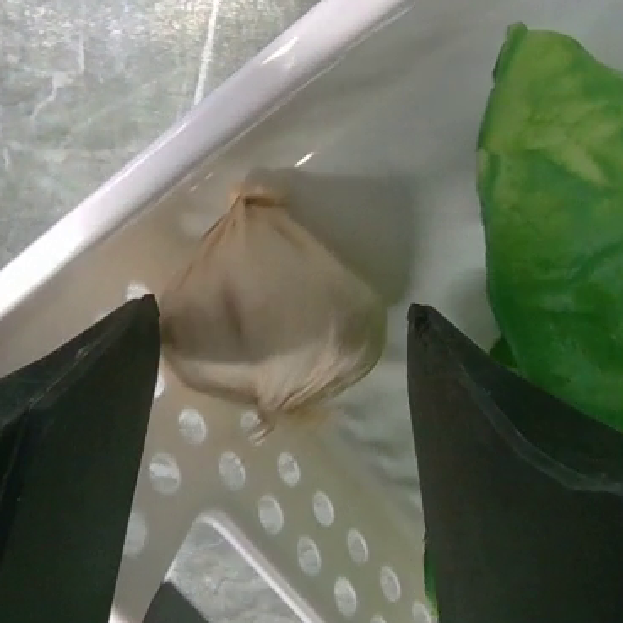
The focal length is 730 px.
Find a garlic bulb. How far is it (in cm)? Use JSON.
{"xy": [270, 318], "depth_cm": 14.7}
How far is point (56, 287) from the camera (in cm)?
11.4
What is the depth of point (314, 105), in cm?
16.6
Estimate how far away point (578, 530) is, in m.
0.05
